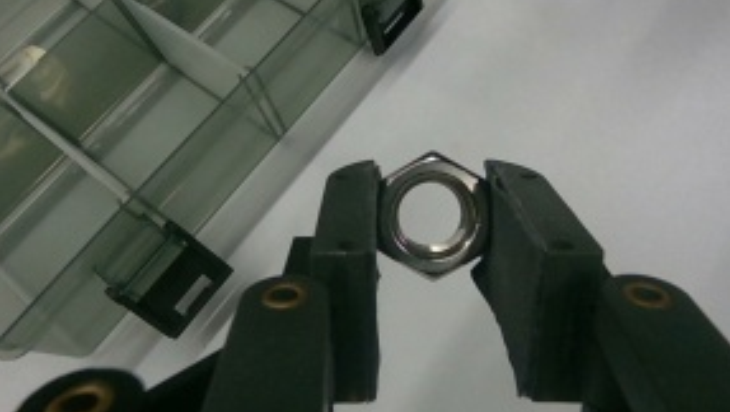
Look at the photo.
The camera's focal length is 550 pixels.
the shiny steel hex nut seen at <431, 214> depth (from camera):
7 in.
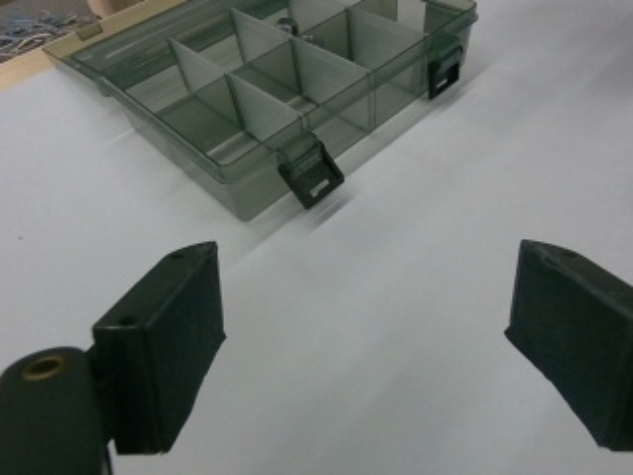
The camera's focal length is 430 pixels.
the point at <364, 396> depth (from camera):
7 in.
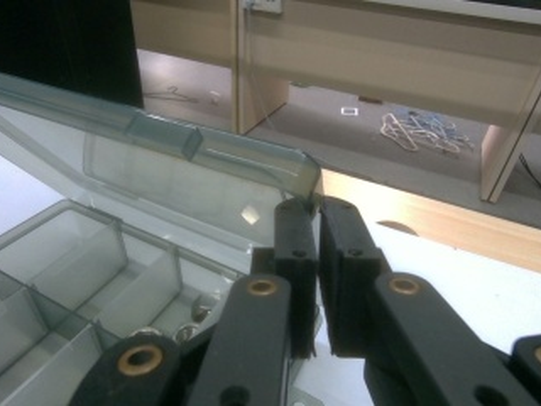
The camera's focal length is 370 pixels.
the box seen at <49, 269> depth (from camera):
8 in.
